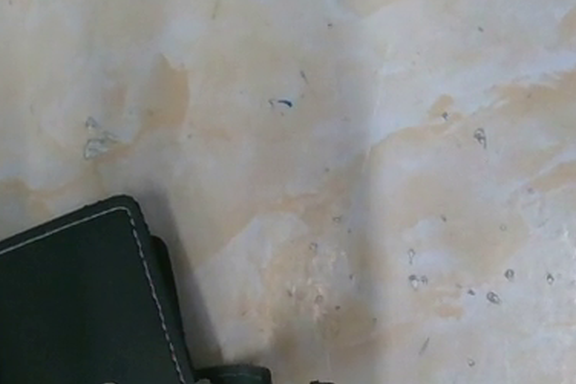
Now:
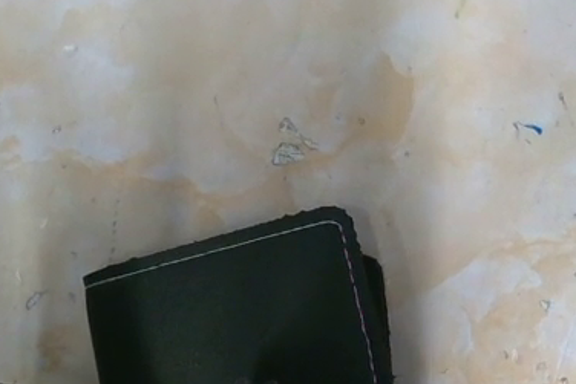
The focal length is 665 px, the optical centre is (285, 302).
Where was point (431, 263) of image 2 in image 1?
[220, 225]
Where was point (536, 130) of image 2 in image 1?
[287, 104]
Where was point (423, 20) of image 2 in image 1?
[188, 24]
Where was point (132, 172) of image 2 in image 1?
out of view
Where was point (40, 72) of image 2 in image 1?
out of view
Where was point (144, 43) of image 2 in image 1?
out of view
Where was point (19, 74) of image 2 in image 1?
out of view
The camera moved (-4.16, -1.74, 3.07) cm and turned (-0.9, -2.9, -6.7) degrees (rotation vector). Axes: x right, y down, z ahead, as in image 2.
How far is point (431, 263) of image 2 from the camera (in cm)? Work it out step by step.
Match in image 1: (220, 225)
Lens distortion: small
Corrected for the turn = (220, 225) rotated by (0.9, 2.9, 6.7) degrees = (264, 210)
Disparity in x = 264 - 431 = -167 px
Pixels from centre = 264 - 285 = -21 px
Depth = (focal length * move right - pixels from centre * move ahead) / disparity = (665 * (-4.16) - (-21) * 3.07) / (-167) = (-2766.4 - (-64.47)) / (-167) = -2701.93 / (-167) = 16.2 cm
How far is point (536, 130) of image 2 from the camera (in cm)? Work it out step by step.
Match in image 1: (287, 104)
Lens distortion: small
Corrected for the turn = (287, 104) rotated by (0.9, 2.9, 6.7) degrees = (345, 96)
Disparity in x = 345 - 536 = -191 px
Pixels from centre = 345 - 285 = 60 px
Depth = (focal length * move right - pixels from centre * move ahead) / disparity = (665 * (-4.16) - 60 * 3.07) / (-191) = (-2766.4 - 184.2) / (-191) = -2950.6 / (-191) = 15.4 cm
